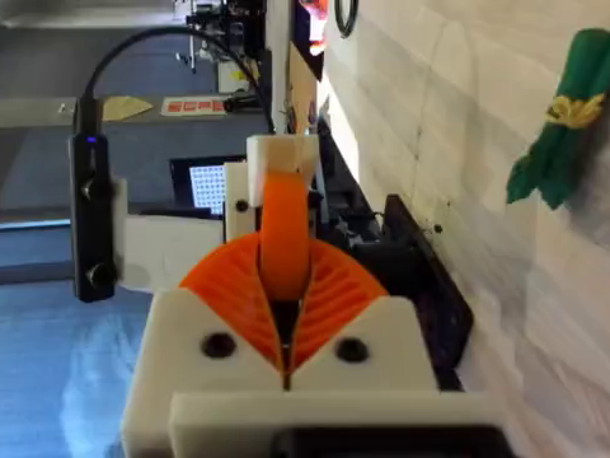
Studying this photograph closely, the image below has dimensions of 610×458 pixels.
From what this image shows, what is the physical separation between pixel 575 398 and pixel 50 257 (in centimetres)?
352.4

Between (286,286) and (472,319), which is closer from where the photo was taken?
(286,286)

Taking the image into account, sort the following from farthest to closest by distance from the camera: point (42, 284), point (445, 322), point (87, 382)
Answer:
point (42, 284)
point (87, 382)
point (445, 322)

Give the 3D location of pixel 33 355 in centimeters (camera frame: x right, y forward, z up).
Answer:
(-156.1, 258.6, -72.9)

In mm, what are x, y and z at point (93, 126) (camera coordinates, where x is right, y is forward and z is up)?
(-154, 327, 74)

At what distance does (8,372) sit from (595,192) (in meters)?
2.977

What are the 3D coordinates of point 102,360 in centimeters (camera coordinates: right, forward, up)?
(-117.8, 264.0, -76.6)

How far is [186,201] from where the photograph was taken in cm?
212.5

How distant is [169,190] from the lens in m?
3.333

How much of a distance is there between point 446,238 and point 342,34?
0.432m

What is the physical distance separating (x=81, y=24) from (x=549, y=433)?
7204 mm

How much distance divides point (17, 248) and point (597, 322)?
371.2 cm

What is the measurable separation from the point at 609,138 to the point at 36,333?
10.189 ft

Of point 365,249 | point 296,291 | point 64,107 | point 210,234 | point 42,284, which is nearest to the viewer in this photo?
point 296,291

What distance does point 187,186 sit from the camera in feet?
6.805

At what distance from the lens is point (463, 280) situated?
1.317 ft

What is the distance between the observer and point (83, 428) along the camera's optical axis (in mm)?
2317

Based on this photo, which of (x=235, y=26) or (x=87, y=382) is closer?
(x=87, y=382)

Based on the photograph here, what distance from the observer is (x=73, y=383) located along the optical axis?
2495 mm

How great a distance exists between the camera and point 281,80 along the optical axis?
2310 millimetres

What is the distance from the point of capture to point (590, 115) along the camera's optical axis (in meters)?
0.240

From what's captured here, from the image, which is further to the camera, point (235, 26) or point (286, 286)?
point (235, 26)

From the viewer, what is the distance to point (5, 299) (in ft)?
9.398
